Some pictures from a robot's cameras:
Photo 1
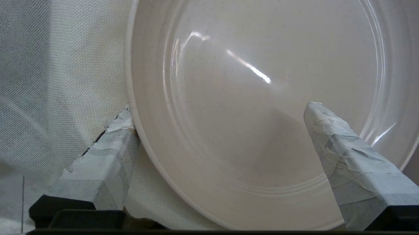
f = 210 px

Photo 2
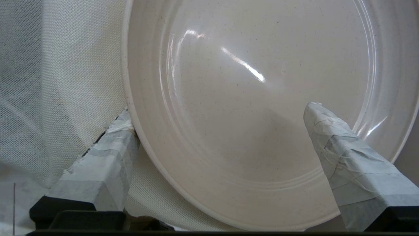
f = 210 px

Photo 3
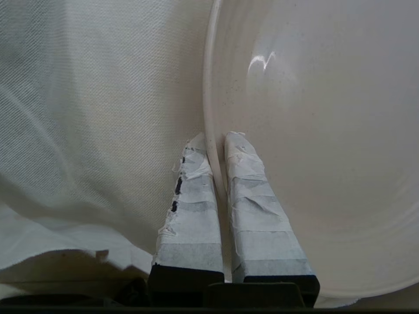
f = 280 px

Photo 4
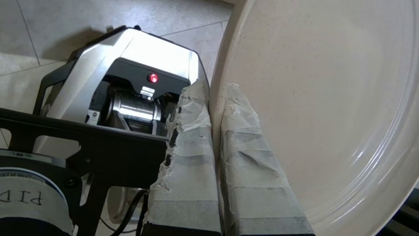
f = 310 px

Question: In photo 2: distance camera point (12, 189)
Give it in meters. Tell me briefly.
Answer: It's roughly 0.497 m from the lens.

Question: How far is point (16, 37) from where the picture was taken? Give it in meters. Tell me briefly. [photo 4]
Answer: I'd say 0.908 m.

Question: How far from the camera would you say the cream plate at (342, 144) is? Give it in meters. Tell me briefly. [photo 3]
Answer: About 0.168 m from the camera.

